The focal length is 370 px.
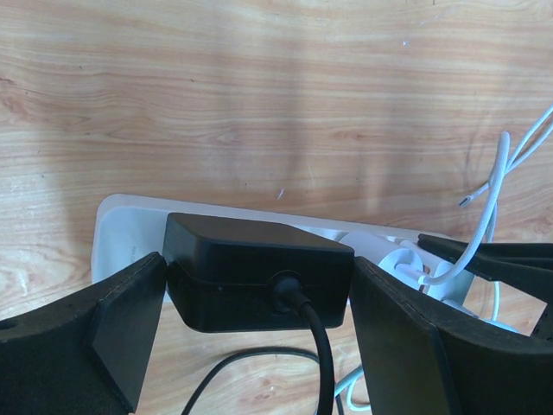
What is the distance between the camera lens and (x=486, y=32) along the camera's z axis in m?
0.267

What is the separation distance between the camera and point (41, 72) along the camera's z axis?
160 mm

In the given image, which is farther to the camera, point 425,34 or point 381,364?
point 425,34

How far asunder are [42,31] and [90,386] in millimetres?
152

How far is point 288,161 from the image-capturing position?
0.729 ft

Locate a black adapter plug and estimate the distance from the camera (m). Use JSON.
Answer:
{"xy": [252, 259], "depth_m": 0.120}

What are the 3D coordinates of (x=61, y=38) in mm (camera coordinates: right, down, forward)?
(-96, -75, 161)

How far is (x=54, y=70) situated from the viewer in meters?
0.162

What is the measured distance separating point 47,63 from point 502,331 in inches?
7.57

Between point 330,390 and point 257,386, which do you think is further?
point 257,386

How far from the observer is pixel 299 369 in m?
0.260

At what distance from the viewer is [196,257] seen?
116mm

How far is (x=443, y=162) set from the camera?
0.277 m

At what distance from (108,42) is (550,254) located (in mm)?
253

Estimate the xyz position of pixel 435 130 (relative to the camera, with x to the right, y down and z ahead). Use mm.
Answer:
(111, -54, 266)

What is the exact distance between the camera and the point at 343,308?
13.6 cm

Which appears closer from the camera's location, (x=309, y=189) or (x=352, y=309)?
(x=352, y=309)

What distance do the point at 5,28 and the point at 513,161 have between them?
0.348m
